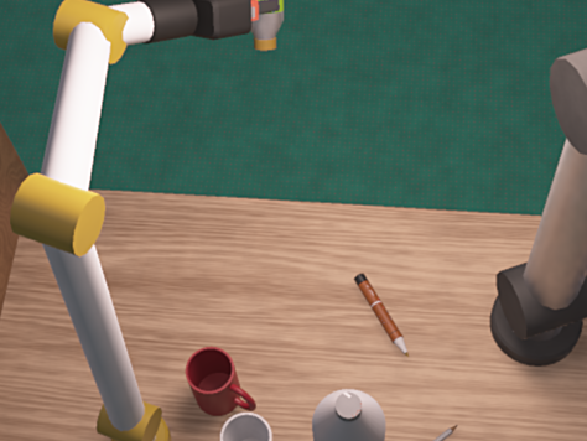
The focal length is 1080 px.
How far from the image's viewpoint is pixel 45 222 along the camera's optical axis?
3.230 feet

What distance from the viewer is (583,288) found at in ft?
4.680

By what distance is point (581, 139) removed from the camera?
104.5 centimetres

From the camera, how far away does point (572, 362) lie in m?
1.549

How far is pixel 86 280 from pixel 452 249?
717 mm

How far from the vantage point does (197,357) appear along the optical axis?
1.484 m

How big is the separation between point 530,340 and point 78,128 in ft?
2.486

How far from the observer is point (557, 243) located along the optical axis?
127.1 centimetres

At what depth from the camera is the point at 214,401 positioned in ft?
4.849

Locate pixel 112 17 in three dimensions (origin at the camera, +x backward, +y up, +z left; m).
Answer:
(-1.214, 0.227, 0.204)

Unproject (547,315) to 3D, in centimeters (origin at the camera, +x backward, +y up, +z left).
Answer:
(-142.6, -12.4, -33.4)

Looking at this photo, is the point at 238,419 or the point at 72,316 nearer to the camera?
the point at 72,316

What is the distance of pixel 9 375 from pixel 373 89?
1.551m

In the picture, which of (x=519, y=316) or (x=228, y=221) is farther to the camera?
(x=228, y=221)

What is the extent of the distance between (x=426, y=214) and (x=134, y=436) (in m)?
0.569

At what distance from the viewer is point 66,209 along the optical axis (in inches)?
38.65

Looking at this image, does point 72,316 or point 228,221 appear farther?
point 228,221
